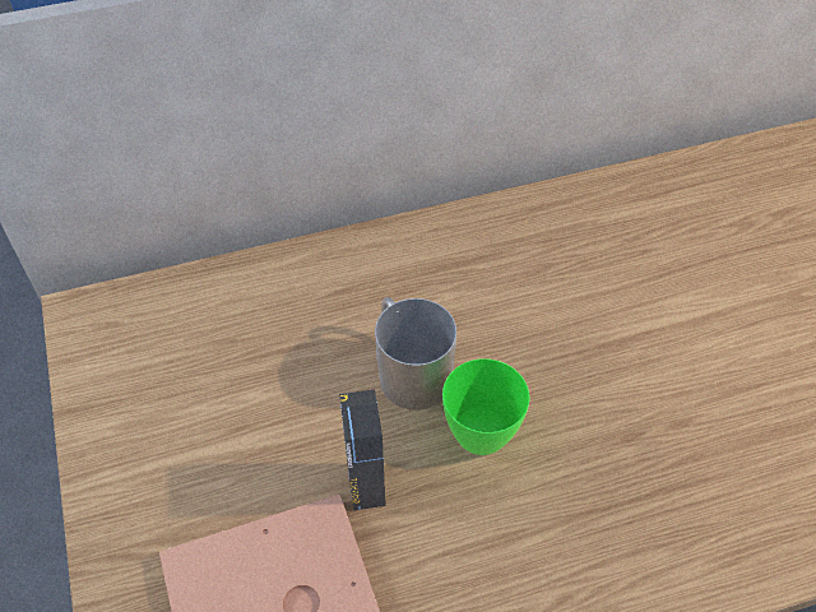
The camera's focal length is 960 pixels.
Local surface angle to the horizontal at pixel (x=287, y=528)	0 degrees
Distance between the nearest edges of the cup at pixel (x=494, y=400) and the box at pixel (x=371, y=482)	78 mm
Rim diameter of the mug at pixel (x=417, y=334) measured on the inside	89 mm
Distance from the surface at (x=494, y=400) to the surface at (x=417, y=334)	123 mm
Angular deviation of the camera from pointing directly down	37 degrees
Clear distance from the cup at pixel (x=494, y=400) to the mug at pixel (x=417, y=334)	12 mm
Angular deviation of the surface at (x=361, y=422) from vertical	90 degrees
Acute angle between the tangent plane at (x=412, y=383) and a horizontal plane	89 degrees
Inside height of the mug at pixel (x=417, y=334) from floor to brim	99 mm
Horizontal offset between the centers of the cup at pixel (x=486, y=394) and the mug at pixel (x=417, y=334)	105 mm
